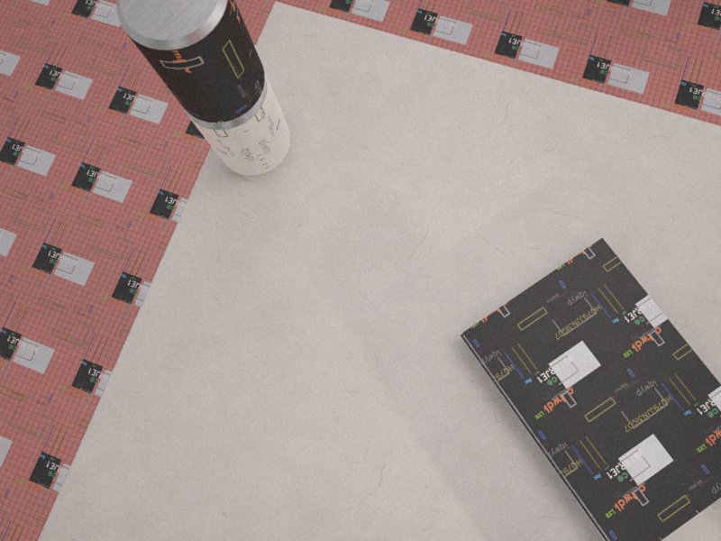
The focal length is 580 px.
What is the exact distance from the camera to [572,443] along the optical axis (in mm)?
483

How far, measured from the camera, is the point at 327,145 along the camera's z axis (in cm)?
58.1

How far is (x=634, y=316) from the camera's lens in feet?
1.643

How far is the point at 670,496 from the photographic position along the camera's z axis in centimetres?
46.9

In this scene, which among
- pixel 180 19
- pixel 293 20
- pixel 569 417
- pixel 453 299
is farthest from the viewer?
pixel 293 20

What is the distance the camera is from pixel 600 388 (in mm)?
490

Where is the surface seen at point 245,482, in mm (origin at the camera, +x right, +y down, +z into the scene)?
(-102, 189, 517)

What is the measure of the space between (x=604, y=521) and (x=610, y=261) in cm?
21.6

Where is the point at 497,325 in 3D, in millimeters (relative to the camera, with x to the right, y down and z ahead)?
(119, 48, 508)

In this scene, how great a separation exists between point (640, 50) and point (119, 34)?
1.358m

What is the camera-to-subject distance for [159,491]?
52.1 centimetres

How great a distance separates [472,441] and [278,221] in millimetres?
272

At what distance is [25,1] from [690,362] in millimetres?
1851

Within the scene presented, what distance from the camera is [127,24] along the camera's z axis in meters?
0.371

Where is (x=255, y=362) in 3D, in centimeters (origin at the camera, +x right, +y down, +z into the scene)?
(-9.7, 8.6, 54.0)

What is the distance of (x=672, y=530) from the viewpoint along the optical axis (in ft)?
1.520

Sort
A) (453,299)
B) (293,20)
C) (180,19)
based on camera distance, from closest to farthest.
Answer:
1. (180,19)
2. (453,299)
3. (293,20)

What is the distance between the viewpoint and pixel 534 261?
540 millimetres

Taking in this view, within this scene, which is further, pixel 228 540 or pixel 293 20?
pixel 293 20

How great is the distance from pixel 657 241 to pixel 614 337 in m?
0.108

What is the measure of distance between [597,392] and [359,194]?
279 mm
